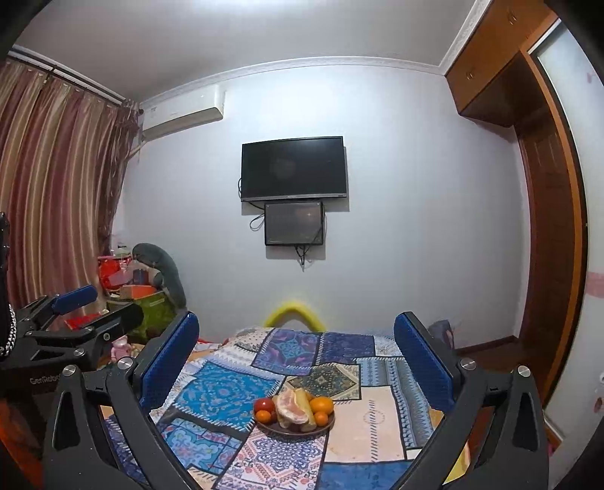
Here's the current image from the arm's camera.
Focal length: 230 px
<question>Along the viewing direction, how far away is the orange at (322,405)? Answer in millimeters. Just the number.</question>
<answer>462</answer>
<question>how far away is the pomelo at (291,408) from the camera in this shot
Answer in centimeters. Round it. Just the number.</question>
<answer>43</answer>
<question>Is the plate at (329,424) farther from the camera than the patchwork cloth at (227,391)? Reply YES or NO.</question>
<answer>NO</answer>
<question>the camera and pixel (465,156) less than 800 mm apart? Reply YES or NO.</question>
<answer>NO</answer>
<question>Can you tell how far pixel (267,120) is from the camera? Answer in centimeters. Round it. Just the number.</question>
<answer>160</answer>
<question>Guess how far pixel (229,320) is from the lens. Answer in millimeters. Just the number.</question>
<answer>1713</answer>
